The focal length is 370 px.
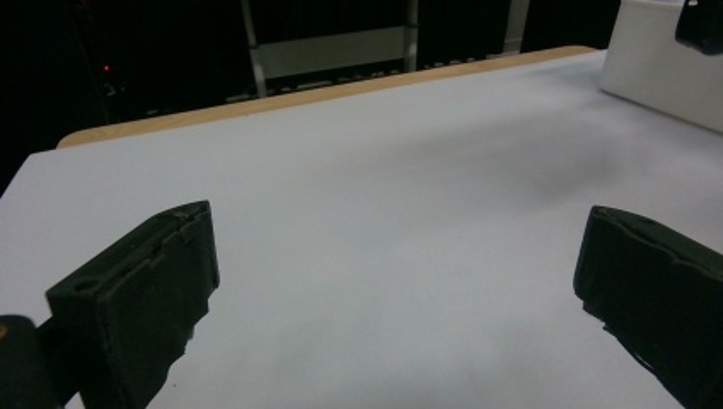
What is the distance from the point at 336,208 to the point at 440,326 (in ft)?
0.371

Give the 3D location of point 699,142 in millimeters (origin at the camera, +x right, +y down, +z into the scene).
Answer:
(297, -56, 323)

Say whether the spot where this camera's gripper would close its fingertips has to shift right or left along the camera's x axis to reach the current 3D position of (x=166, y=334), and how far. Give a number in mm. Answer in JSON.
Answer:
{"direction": "left", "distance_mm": 47}

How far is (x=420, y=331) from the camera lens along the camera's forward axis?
0.181m

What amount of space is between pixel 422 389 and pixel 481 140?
241 millimetres

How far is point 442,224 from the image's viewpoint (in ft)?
0.803

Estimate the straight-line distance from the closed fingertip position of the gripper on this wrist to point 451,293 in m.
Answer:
0.102

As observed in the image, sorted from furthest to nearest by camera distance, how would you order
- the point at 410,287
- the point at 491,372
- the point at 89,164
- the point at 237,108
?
the point at 237,108
the point at 89,164
the point at 410,287
the point at 491,372

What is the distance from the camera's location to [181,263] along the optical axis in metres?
0.074

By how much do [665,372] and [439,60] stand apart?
8.593 feet

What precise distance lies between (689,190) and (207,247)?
1.084 feet

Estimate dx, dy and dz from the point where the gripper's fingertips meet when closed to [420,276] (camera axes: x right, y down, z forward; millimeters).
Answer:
(23, 33, 95)

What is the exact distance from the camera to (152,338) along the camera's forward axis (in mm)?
66

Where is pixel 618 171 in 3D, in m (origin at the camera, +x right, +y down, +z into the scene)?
(0.202, -0.027, 0.289)

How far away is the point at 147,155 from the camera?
33.4 centimetres

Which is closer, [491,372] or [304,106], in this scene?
[491,372]

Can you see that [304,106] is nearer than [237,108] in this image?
Yes

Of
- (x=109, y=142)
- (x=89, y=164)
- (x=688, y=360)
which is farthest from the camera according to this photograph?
(x=109, y=142)

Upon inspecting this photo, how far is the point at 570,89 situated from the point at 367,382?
1.387ft

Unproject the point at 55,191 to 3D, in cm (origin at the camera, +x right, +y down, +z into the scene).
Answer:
(-24.3, -1.1, 29.1)

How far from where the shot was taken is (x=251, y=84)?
175.7 cm

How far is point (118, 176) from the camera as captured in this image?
1.006ft

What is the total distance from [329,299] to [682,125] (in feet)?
1.241

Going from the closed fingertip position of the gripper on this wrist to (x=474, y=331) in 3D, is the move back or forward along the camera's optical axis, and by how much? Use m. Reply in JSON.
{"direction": "forward", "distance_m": 0.066}

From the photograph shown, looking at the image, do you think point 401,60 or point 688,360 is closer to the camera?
point 688,360

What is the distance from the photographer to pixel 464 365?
166 millimetres

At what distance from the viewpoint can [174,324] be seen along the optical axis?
7.2 cm
